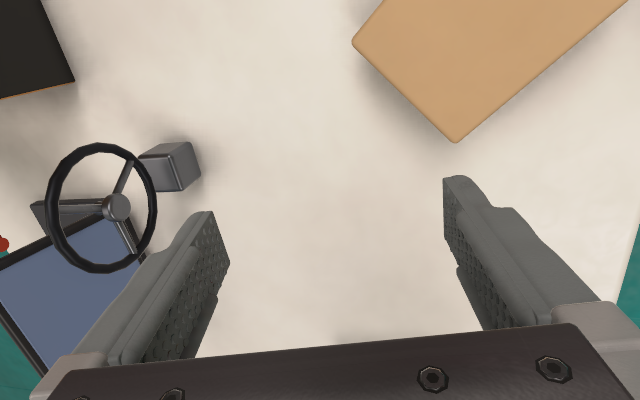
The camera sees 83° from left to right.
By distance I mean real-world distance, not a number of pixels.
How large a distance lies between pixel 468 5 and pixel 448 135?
0.09 metres

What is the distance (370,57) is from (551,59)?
0.13m

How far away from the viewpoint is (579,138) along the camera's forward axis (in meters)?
0.35

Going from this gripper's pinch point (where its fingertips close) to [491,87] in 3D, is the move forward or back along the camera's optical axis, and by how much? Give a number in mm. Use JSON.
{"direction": "forward", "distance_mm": 115}

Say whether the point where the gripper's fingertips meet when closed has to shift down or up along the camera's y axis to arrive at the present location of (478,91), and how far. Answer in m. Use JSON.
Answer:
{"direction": "up", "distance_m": 0.092}

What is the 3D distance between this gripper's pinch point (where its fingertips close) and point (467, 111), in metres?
0.19

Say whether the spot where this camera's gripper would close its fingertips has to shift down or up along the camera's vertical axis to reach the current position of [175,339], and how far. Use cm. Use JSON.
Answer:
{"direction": "down", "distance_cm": 3.3}

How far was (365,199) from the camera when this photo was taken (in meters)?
0.44

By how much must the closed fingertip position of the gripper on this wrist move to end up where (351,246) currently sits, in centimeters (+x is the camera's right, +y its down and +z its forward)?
(3.8, 5.2, 32.2)

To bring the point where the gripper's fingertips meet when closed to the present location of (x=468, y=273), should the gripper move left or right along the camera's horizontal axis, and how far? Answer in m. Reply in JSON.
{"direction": "right", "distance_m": 0.047}

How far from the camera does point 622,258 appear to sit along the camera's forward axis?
1.318ft

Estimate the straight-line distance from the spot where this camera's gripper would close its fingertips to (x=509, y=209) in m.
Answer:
0.07

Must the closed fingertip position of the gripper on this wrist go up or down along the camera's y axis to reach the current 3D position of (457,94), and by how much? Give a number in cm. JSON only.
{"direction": "up", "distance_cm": 9.1}

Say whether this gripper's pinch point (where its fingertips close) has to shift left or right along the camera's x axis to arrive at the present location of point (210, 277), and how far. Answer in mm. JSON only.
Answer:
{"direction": "left", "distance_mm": 46}

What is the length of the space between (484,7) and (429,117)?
0.08m

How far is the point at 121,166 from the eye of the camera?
1.629 ft

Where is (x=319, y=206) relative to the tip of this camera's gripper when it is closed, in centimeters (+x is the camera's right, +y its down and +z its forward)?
(-0.4, -0.2, 30.3)

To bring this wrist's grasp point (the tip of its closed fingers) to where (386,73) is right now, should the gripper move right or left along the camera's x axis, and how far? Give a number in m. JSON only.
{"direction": "right", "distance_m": 0.048}

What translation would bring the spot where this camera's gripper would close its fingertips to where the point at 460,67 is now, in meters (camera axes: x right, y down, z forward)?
(0.100, -0.108, 0.114)

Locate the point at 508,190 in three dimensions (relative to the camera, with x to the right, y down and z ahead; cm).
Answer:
(20.6, -1.0, 39.4)
